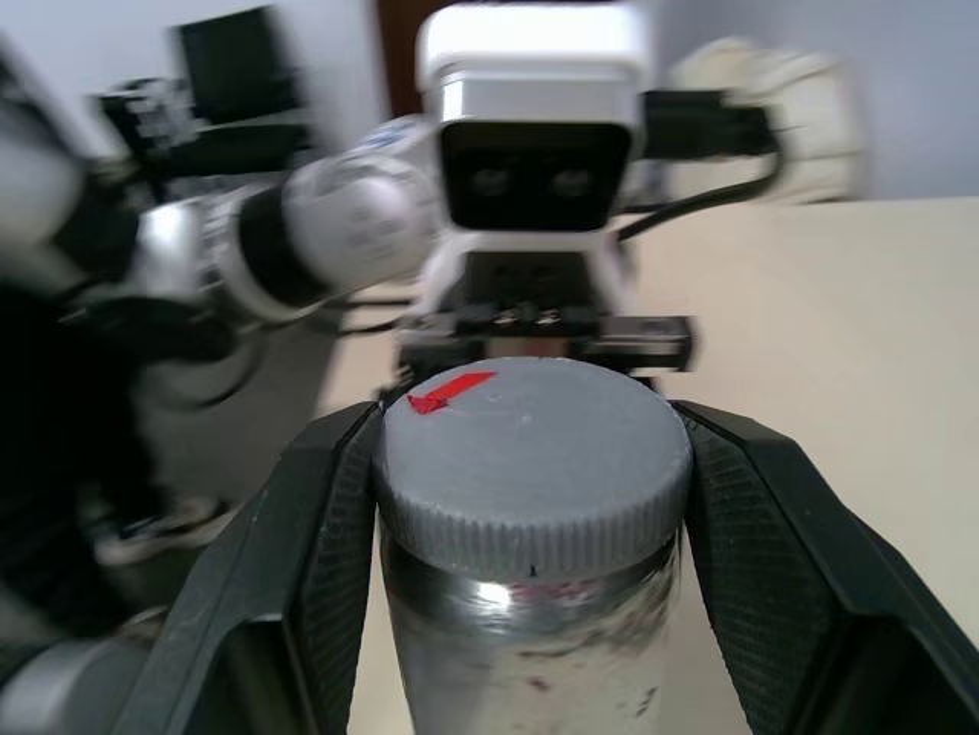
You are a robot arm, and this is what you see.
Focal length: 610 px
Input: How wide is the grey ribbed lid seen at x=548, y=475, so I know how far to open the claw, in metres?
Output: 0.043 metres.
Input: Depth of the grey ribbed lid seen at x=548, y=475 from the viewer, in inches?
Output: 3.2 inches.
